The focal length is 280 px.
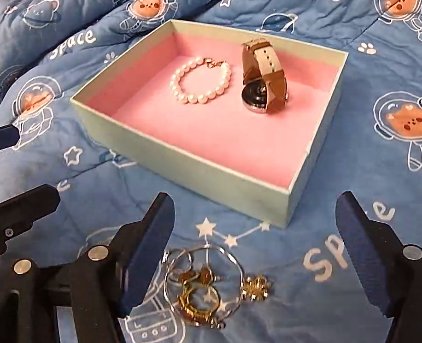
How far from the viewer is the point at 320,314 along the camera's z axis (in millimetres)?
147

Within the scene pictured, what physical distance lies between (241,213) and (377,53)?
241 millimetres

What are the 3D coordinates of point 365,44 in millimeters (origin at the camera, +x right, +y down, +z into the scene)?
(178, -143, 269)

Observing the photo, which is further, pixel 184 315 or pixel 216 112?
pixel 216 112

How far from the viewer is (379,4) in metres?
0.250

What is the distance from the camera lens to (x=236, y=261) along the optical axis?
17.8 cm

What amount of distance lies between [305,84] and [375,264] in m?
0.222

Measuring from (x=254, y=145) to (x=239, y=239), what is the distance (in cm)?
8.2

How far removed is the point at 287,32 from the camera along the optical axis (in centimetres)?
31.6

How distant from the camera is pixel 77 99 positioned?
0.229 meters

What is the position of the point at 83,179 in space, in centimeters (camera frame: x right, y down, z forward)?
(-11.4, 1.1, 23.6)

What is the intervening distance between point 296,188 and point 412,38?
262 millimetres

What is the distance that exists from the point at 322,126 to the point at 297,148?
4.3 centimetres

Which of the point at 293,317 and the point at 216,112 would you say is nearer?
the point at 293,317

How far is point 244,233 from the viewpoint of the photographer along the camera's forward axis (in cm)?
18.7

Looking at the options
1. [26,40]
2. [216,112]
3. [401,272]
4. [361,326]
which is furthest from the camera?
[26,40]

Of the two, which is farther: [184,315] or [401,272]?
[184,315]

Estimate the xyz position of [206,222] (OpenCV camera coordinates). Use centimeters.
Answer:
(-0.4, 3.6, 19.6)

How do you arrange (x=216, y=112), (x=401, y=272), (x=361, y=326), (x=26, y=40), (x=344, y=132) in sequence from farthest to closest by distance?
(x=26, y=40), (x=216, y=112), (x=344, y=132), (x=361, y=326), (x=401, y=272)

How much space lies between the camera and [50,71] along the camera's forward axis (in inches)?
12.09

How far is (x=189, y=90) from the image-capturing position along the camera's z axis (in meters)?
0.280

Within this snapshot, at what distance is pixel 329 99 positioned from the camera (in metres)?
0.177

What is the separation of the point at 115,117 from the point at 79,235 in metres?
0.127
